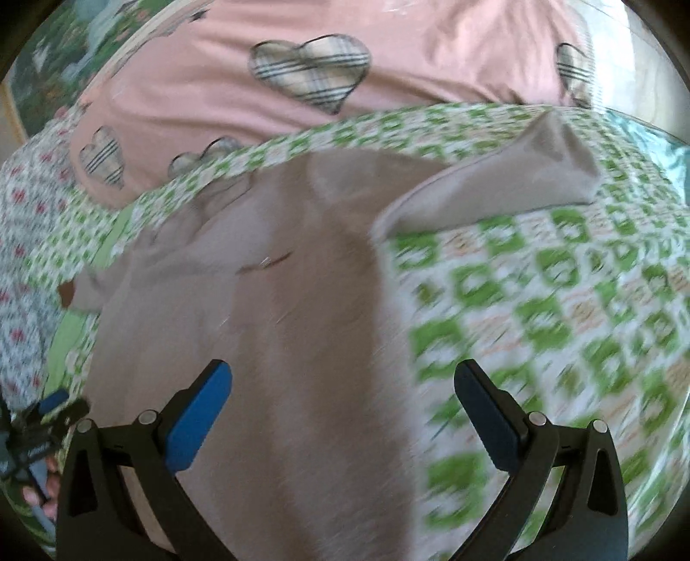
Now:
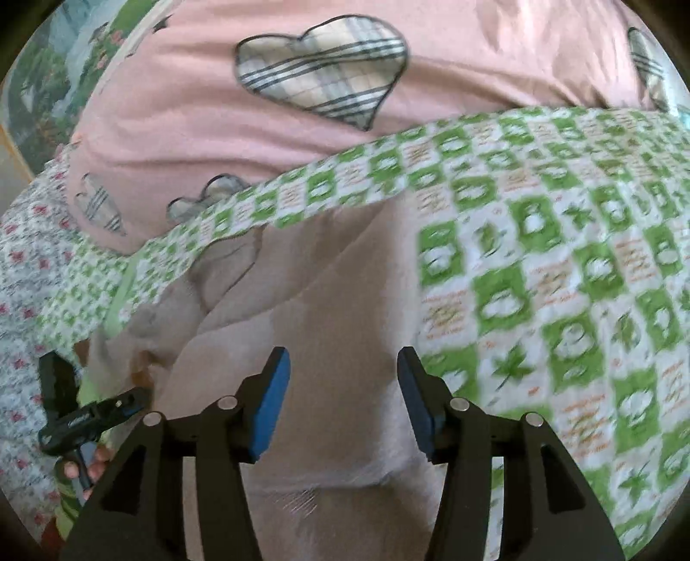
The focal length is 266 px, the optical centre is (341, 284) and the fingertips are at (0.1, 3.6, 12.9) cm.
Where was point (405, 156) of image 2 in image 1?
[358, 130]
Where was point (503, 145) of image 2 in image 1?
[425, 124]
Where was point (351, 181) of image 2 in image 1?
[320, 144]
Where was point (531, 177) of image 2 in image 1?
[436, 138]
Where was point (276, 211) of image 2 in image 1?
[265, 162]
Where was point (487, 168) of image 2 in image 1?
[409, 135]
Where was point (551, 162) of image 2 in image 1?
[454, 132]
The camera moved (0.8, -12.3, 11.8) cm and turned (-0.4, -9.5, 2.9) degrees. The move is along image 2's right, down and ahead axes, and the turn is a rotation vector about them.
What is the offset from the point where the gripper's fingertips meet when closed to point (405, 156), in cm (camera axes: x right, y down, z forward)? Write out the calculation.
Same point in image 1: (358, 130)
Lens distortion: too large to triangulate
Estimated depth: about 27.1 cm
Right of the camera: about 7.2 cm
Down from the camera: about -14.5 cm
Offset = (right, down, depth) - fingertips = (7.2, -14.5, 27.1) - (0.1, 3.6, 12.9) = (7.1, -18.1, 14.2) cm
Is that point where the fingertips would close? no
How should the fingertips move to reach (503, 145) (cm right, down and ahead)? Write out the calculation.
Same point in image 1: (425, 124)
Lens distortion: too large to triangulate
Estimated depth: about 21.4 cm
Right of the camera: about 17.1 cm
Down from the camera: about -14.8 cm
Offset = (right, down, depth) - fingertips = (17.1, -14.8, 21.4) - (0.1, 3.6, 12.9) = (17.0, -18.4, 8.5) cm
Is that point where the fingertips would close? no
